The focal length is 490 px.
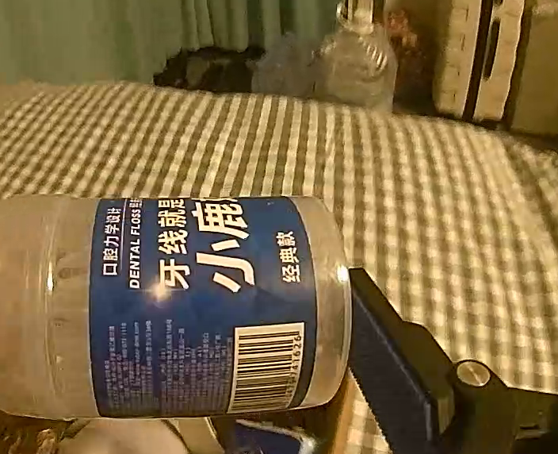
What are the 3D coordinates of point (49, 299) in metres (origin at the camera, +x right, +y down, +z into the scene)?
(-0.049, 0.017, 0.099)

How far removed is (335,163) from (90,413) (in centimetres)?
38.8

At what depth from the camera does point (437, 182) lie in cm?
45.3

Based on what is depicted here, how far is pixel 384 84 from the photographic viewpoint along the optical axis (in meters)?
1.485

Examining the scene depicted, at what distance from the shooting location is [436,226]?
41.4 centimetres

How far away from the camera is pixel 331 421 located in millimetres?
207

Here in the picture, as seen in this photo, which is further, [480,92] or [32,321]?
[480,92]

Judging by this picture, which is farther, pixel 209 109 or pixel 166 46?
pixel 166 46

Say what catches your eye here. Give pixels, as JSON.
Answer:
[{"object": "clear floss jar", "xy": [158, 304]}]

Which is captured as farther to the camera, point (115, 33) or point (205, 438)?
point (115, 33)

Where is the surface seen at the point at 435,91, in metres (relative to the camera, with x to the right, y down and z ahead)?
(0.591, -0.461, 1.689)

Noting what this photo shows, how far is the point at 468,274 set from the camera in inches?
15.11

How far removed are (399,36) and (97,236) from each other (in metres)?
1.770

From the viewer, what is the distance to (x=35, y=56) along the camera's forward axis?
1.121 metres

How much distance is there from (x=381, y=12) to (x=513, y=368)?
1902 mm

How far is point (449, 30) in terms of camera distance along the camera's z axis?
149.6cm

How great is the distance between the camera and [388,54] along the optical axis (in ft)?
4.822

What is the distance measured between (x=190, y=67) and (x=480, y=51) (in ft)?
4.005
